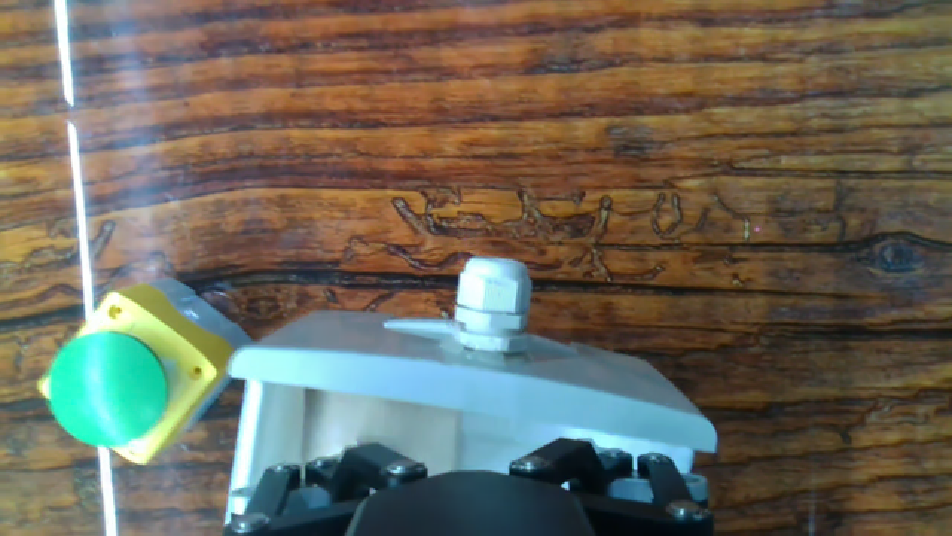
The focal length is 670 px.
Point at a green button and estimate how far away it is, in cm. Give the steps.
Position in the image: (107, 377)
Edges: (49, 389), (167, 389)
Apparent size = 167 − 49 = 118 px
True size ≈ 5.7 cm
Distance from the camera = focal length × true size ÷ apparent size = 670 × 5.7 ÷ 118 = 32.4 cm
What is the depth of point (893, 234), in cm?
40.6
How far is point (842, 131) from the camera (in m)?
0.402
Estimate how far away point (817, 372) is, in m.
0.415
